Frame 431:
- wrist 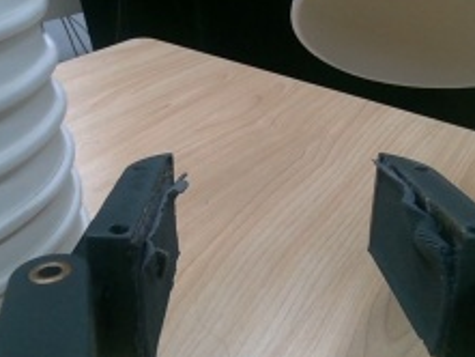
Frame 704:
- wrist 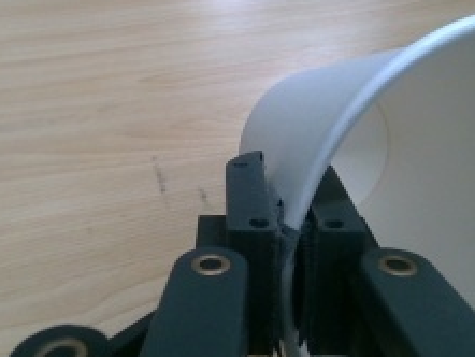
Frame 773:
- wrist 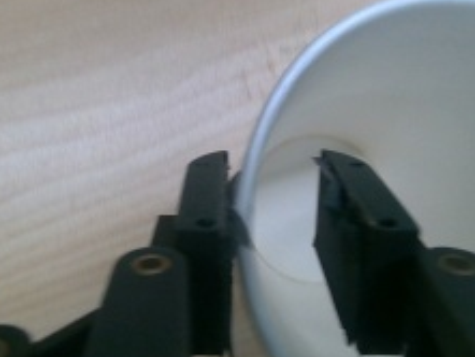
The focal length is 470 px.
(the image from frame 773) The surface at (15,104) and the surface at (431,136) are 0.17 meters apart.
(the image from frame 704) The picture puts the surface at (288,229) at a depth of 0.09 meters.
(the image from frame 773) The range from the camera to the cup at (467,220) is 0.18 meters.
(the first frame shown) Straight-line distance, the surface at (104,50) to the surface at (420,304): 0.56 meters.
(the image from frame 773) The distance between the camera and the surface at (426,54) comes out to 0.13 meters.
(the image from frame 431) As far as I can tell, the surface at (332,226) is 0.31 meters from the camera.
